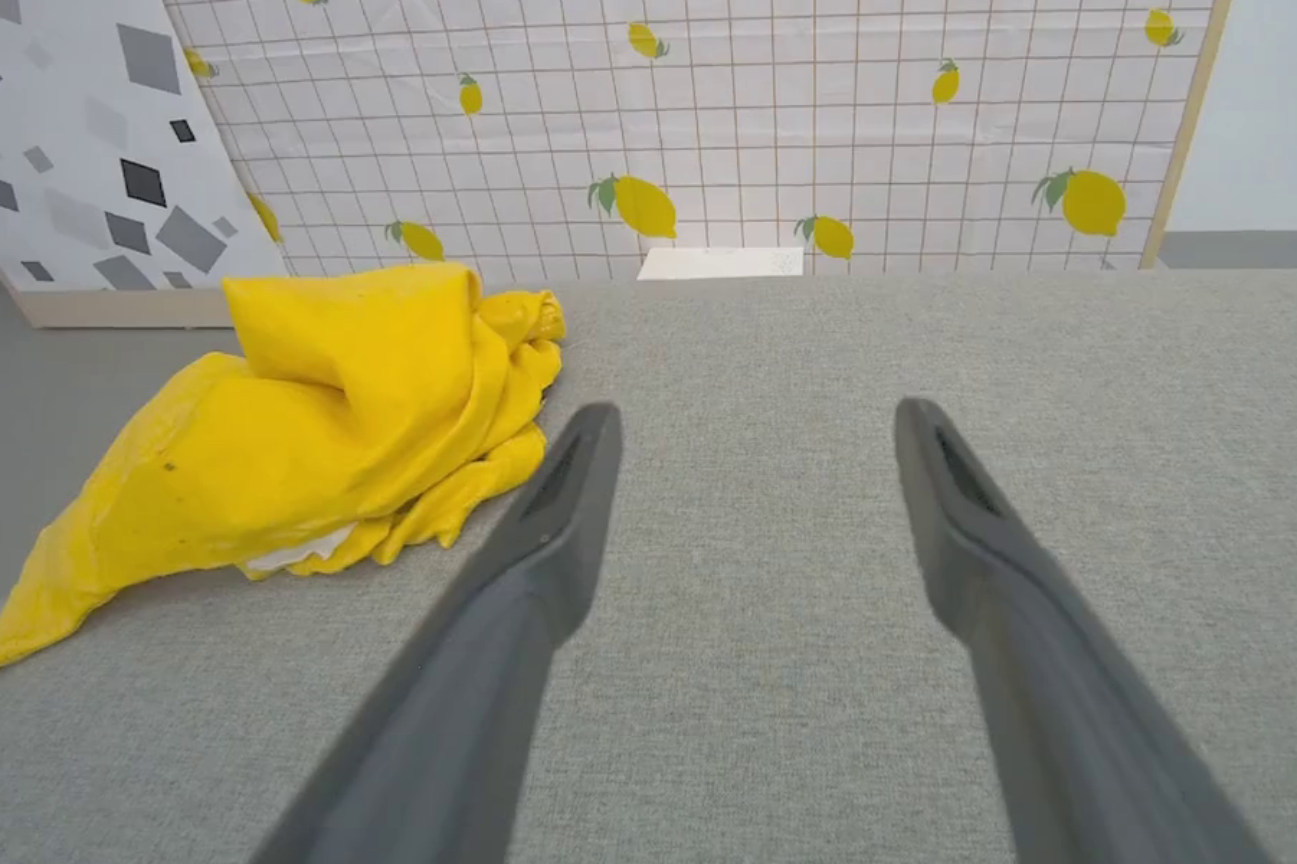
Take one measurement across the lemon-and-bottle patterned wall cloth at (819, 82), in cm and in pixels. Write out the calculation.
True size ~ 123.8 cm
Edges: (202, 82), (1191, 82)
Apparent size = 1191 - 202 = 989 px
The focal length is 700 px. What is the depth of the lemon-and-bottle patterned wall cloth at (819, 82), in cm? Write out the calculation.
Depth = focal length * true size / apparent size = 700 * 123.8 / 989 = 87.6 cm
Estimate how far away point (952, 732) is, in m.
0.21
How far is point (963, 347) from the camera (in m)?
0.37
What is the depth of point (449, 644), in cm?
6.7
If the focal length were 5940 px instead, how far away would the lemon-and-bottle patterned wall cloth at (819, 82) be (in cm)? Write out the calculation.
Depth = focal length * true size / apparent size = 5940 * 123.8 / 989 = 743.6 cm
